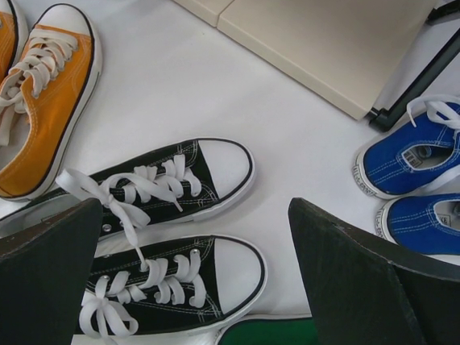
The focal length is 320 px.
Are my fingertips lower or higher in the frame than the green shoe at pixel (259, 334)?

higher

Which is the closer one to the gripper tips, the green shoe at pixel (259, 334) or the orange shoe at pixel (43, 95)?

green shoe

